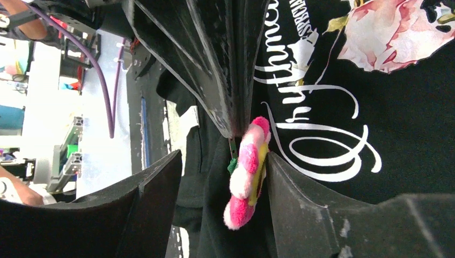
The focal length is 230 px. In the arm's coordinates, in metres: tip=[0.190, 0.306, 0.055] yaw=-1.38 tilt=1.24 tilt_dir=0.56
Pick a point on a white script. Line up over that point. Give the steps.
White script: at (350, 158)
Where the gripper would land: (265, 160)
Gap right in the picture ≈ 0.062 m
Gap up in the picture ≈ -0.002 m
Picture right, in the arm's axes = (cos(yaw), sin(yaw)) = (cos(-1.38), sin(-1.38)) = (0.190, -0.982)
Picture up, in the arm's axes = (-sin(yaw), cos(yaw)) = (0.982, 0.190)
Move = gap right · picture right + gap up · picture up = 0.062 · (0.190, -0.982) + (-0.002) · (0.982, 0.190) = (0.010, -0.061) m
Target = tip + move = (0.190, 0.306) + (0.010, -0.061) = (0.200, 0.245) m
Length of the move = √(0.010² + (-0.061)²) = 0.062 m
Lined up already (within 0.02 m)? 0.062 ≥ 0.02, so no
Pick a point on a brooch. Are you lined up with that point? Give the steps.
Brooch: at (248, 172)
Where the gripper would land: (265, 160)
Gap right in the picture ≈ 0.028 m (measured parallel to the ground, though from here the point appears left of the landing spot)
Gap up in the picture ≈ -0.010 m
Picture right, in the arm's axes = (cos(yaw), sin(yaw)) = (cos(-1.38), sin(-1.38)) = (0.190, -0.982)
Picture up, in the arm's axes = (-sin(yaw), cos(yaw)) = (0.982, 0.190)
Move = gap right · picture right + gap up · picture up = 0.028 · (0.190, -0.982) + (-0.010) · (0.982, 0.190) = (-0.005, -0.029) m
Target = tip + move = (0.190, 0.306) + (-0.005, -0.029) = (0.185, 0.277) m
Length of the move = √((-0.005)² + (-0.029)²) = 0.029 m
Lined up (within 0.02 m)? 0.029 ≥ 0.02, so no
